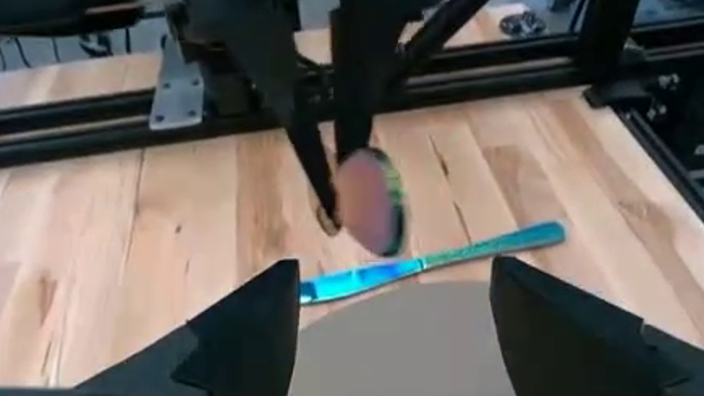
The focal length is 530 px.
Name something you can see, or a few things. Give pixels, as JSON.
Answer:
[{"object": "spoon", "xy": [368, 198]}]

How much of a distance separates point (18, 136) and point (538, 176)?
0.503m

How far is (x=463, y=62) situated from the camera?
0.561 m

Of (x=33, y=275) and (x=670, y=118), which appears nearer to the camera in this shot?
(x=33, y=275)

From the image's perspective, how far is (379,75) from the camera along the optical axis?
16.6cm

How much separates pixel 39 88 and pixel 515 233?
532mm

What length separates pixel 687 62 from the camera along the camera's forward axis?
0.544 m

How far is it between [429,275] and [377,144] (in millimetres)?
157

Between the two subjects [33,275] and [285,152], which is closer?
[33,275]

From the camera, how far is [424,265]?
39.5cm

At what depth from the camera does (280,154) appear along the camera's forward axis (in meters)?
0.497

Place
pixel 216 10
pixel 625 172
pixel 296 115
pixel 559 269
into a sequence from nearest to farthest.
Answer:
pixel 216 10 < pixel 296 115 < pixel 559 269 < pixel 625 172

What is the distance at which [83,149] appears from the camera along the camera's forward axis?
508 mm

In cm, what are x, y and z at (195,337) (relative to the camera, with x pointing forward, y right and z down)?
(7.0, -2.1, 1.9)

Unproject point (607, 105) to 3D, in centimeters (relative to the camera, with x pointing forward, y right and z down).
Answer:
(51.7, 25.3, -9.2)

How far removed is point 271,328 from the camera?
0.079 m

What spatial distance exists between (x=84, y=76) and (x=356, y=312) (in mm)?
440

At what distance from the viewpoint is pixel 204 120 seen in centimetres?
50.8
